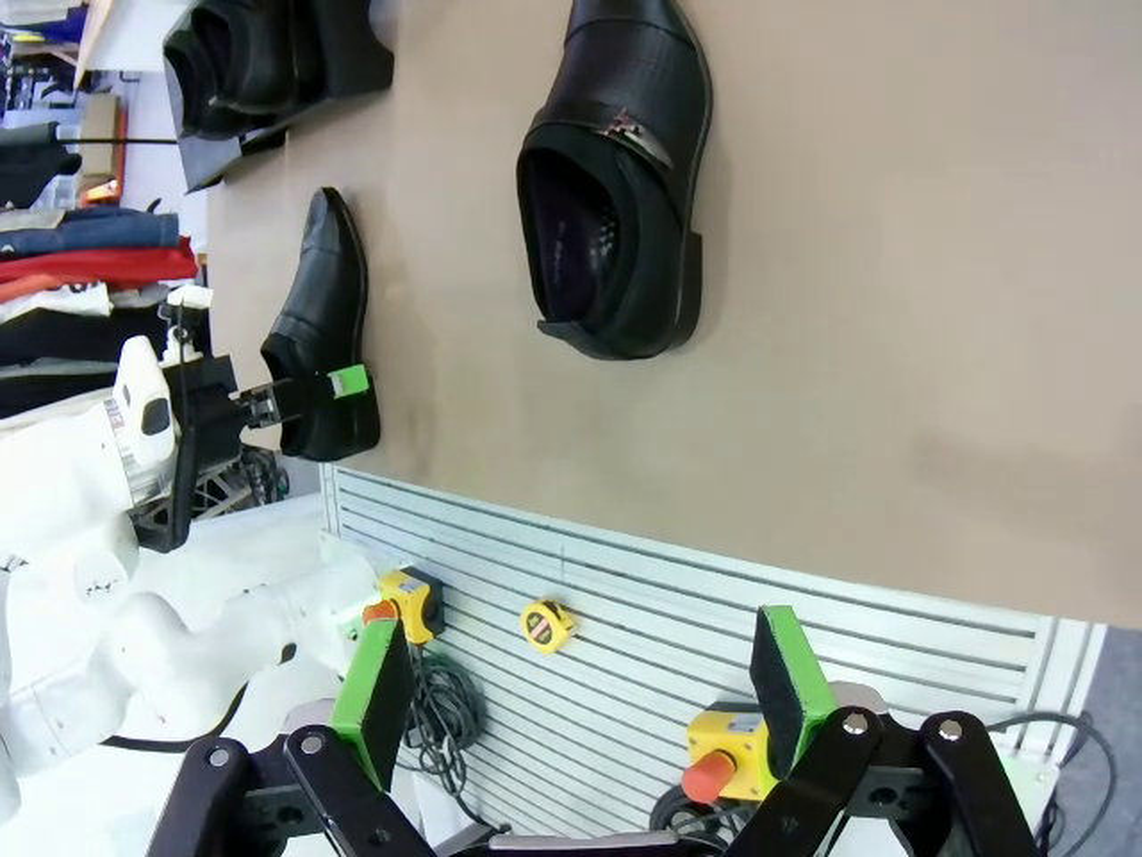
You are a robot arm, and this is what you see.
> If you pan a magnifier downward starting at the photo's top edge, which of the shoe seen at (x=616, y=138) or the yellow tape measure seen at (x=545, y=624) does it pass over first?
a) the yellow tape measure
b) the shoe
b) the shoe
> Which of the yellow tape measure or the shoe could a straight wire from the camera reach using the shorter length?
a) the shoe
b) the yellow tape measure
a) the shoe
